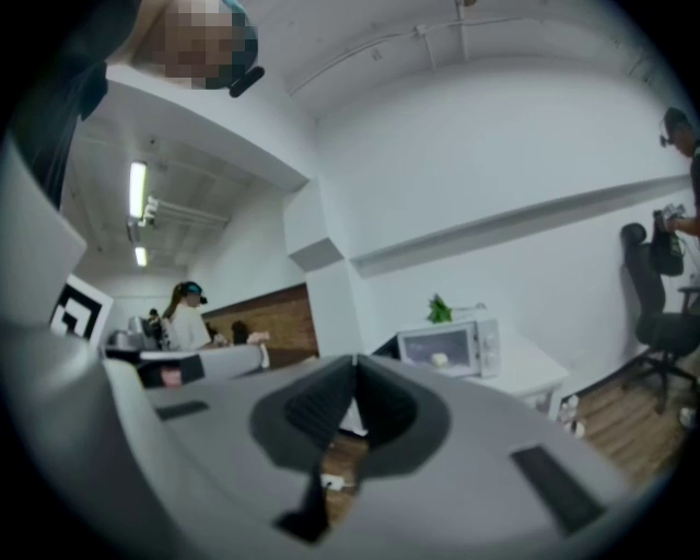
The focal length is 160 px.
How far away does pixel (358, 312) sit from the point where this was shot?
A: 43.3 inches
B: 22.4 inches
C: 83.9 inches
D: 11.5 inches
=> A: 43.3 inches
Pixel (395, 256): less than 30 inches from camera?
A: Yes
B: No
=> B: No
Depth to pixel (424, 306), please.
A: 61.2 inches
B: 40.9 inches
C: 91.8 inches
D: 137.5 inches
=> B: 40.9 inches
Depth estimate for pixel (302, 359), please.
A: 25.1 inches
B: 110.3 inches
C: 52.6 inches
D: 12.0 inches
=> C: 52.6 inches
Can you tell how far pixel (393, 317) is from the camera?
A: 69.5 inches
B: 44.9 inches
=> B: 44.9 inches
